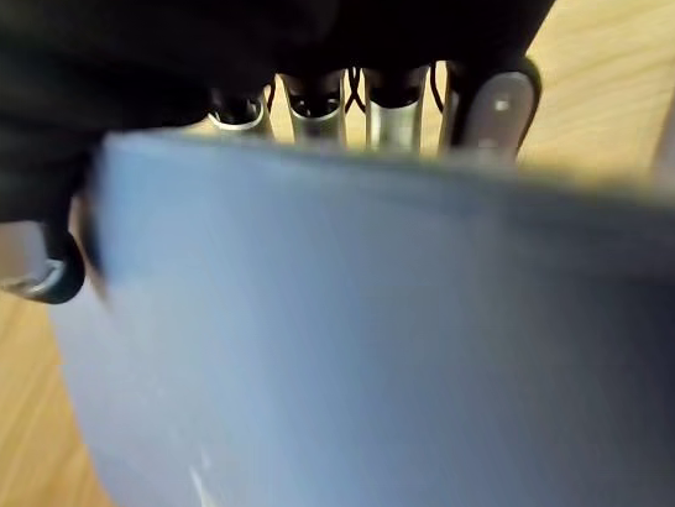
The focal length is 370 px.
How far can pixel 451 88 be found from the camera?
7.3cm

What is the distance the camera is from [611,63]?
0.23 m

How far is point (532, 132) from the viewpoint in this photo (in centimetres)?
26.2

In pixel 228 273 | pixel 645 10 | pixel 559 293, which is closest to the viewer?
pixel 559 293

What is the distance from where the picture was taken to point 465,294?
4.4 cm

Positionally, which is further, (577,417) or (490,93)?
(490,93)

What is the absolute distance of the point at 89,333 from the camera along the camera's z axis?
0.10 m

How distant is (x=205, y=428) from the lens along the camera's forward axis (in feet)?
0.26

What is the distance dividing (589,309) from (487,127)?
1.89 inches

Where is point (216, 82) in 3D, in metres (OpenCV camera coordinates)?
(-0.020, -0.028, 0.065)

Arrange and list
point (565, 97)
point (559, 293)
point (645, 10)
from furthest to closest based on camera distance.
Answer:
point (565, 97)
point (645, 10)
point (559, 293)

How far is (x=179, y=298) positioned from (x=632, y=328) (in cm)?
6.9

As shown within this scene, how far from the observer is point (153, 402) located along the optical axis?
0.09 metres

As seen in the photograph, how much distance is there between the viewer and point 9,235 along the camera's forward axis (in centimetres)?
6.5

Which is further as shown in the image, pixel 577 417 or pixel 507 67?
pixel 507 67

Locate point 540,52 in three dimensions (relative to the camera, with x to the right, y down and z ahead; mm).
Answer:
(120, -118, 225)

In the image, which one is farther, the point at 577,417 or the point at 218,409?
the point at 218,409

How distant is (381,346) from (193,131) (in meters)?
0.05

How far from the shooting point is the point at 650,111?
0.25 meters

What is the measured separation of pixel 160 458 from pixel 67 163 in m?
0.08

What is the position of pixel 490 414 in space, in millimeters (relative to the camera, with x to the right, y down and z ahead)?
(20, 21, 47)

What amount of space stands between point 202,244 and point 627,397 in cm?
6.2
